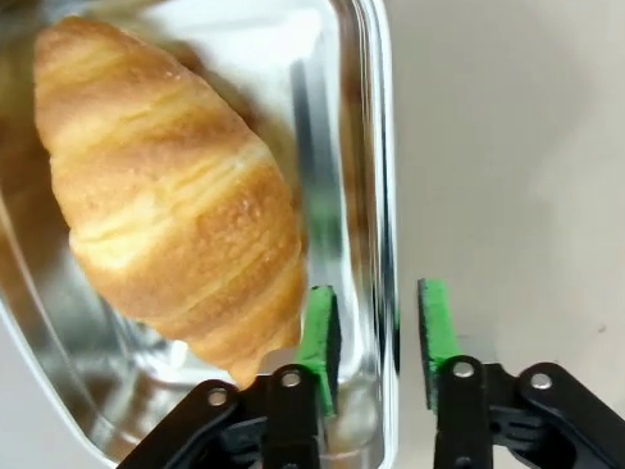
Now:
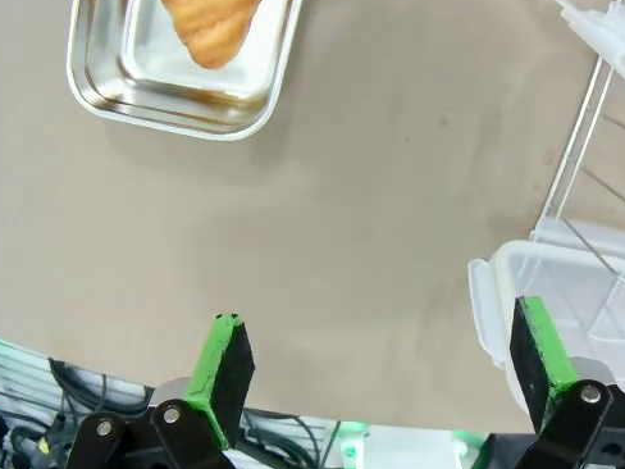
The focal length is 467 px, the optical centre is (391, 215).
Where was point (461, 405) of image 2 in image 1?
out of view
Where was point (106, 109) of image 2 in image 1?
hidden
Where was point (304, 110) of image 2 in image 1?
[414, 371]
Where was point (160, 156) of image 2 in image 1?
hidden
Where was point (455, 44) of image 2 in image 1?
[608, 238]
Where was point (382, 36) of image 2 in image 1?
[505, 262]
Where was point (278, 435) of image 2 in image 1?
out of view
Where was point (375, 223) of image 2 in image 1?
hidden
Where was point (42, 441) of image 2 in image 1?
out of view
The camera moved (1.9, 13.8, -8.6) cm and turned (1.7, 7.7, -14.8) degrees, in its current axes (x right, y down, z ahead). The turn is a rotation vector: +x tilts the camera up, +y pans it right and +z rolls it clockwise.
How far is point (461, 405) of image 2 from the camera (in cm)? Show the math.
Same point in image 1: out of view, so can't triangulate
Estimated depth ≈ 41.2 cm
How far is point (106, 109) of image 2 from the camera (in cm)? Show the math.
Same point in image 1: hidden, so can't triangulate
Estimated depth ≈ 22.7 cm
